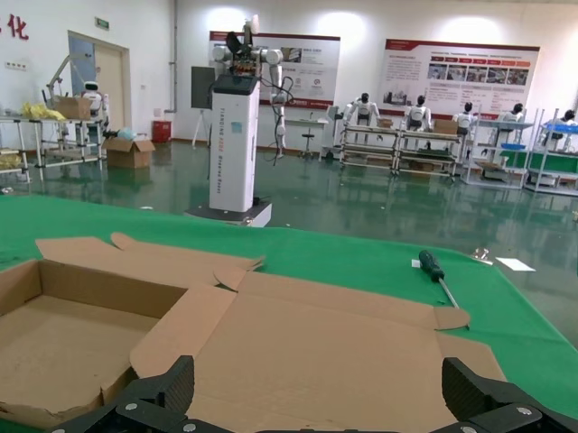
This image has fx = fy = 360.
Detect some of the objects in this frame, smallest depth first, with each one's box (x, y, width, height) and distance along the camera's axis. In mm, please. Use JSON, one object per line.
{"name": "open cardboard box", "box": [0, 234, 503, 198], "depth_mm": 335}
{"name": "brown cardboard box", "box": [0, 238, 259, 190], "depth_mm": 437}
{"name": "white humanoid robot", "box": [187, 16, 104, 210], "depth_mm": 2585}
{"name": "metal shelf rack", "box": [0, 116, 30, 67], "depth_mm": 3984}
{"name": "yellow plastic bag", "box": [22, 103, 44, 18], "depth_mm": 4016}
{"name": "brown cardboard box", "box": [55, 97, 36, 23], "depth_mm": 4611}
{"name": "white humanoid robot", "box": [80, 81, 29, 62], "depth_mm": 5017}
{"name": "brown cardboard box", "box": [103, 138, 52, 30], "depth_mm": 5203}
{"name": "white humanoid robot", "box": [539, 110, 38, 42], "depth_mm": 5267}
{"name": "green exit sign", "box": [95, 17, 14, 14], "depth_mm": 5426}
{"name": "metal shelf rack", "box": [461, 110, 83, 79], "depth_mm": 5848}
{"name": "brown cardboard box", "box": [434, 120, 24, 15], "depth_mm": 6005}
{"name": "white humanoid robot", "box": [402, 96, 31, 53], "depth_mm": 6044}
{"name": "wall poster board", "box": [378, 40, 161, 79], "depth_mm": 6058}
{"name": "white humanoid robot", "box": [344, 93, 36, 51], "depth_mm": 6178}
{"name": "brown cardboard box", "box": [378, 118, 15, 10], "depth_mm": 6199}
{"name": "wall poster board", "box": [209, 32, 131, 77], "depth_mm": 6364}
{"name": "red box", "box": [152, 121, 20, 22], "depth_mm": 6669}

